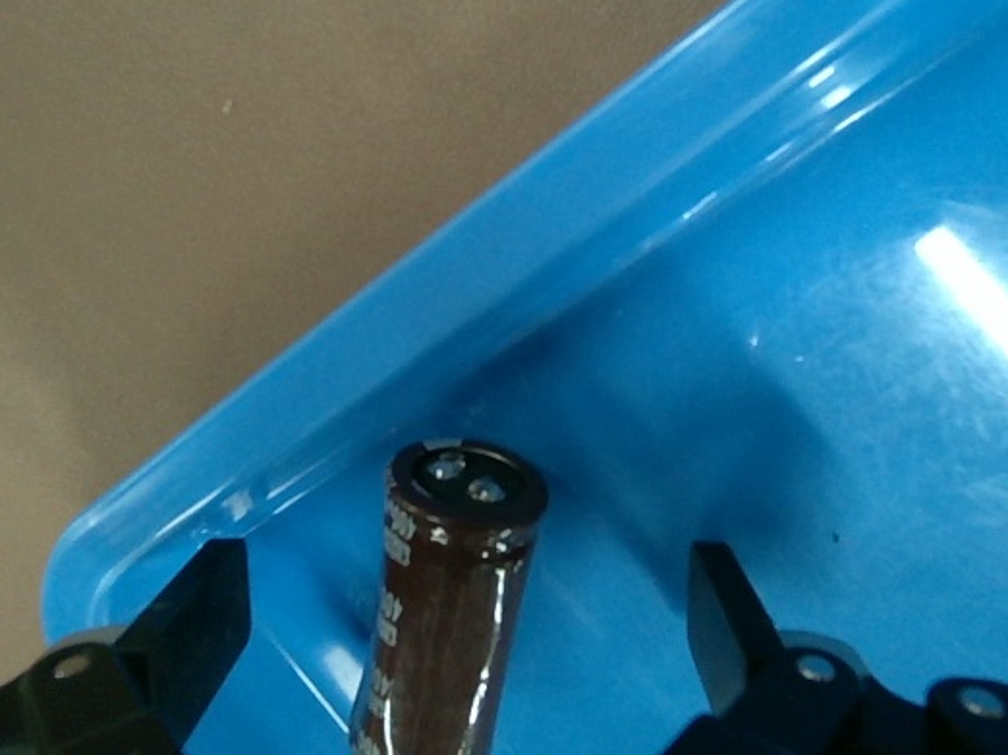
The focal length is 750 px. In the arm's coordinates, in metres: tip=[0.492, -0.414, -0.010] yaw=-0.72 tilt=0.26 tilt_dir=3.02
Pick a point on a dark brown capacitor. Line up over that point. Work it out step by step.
Dark brown capacitor: at (450, 620)
Going straight down, the gripper lands at: (469, 582)
Error right in the picture ~ 0.006 m (measured in the arm's xy plane; from this camera angle, the point appears left of the landing spot)
Error up in the picture ~ 0.014 m (measured in the arm's xy plane; from this camera angle, the point appears below the landing spot)
Picture right, in the arm's axes = (cos(yaw), sin(yaw)) = (cos(-0.72), sin(-0.72)) = (0.752, -0.659)
Picture up, in the arm's axes = (-sin(yaw), cos(yaw)) = (0.659, 0.752)
Move = error right * picture right + error up * picture up = 0.006 * (0.752, -0.659) + 0.014 * (0.659, 0.752) = (0.014, 0.007) m
Goal = tip + move = (0.492, -0.414) + (0.014, 0.007) = (0.506, -0.407) m
Length of the move = sqrt(0.014**2 + 0.007**2) = 0.016 m
Lined up before moving (within 0.02 m)? 0.016 < 0.02, so yes
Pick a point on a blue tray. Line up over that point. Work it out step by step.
Blue tray: at (667, 197)
Going straight down, the gripper lands at: (469, 582)
Error right in the picture ~ 0.040 m
Error up in the picture ~ 0.087 m
Picture right, in the arm's axes = (cos(yaw), sin(yaw)) = (cos(-0.72), sin(-0.72)) = (0.752, -0.659)
Picture up, in the arm's axes = (-sin(yaw), cos(yaw)) = (0.659, 0.752)
Move = error right * picture right + error up * picture up = 0.040 * (0.752, -0.659) + 0.087 * (0.659, 0.752) = (0.087, 0.039) m
Goal = tip + move = (0.492, -0.414) + (0.087, 0.039) = (0.579, -0.375) m
Length of the move = sqrt(0.087**2 + 0.039**2) = 0.095 m
Lined up before moving (within 0.02 m)? 0.095 >= 0.02, so no
